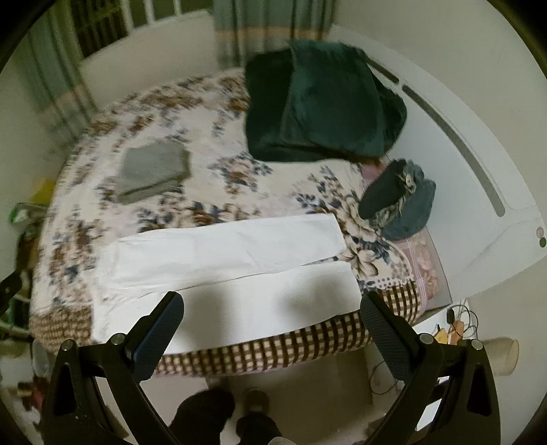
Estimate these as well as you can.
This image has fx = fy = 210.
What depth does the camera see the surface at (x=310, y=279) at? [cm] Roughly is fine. Roughly 62 cm.
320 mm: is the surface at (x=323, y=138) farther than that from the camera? yes
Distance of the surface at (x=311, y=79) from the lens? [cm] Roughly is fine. The depth is 69 cm.
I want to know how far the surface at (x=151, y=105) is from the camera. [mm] Around 1048 mm.
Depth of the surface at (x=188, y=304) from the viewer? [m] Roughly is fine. Estimated at 0.57 m.
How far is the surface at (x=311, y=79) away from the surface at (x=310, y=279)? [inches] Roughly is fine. I'd say 30 in.
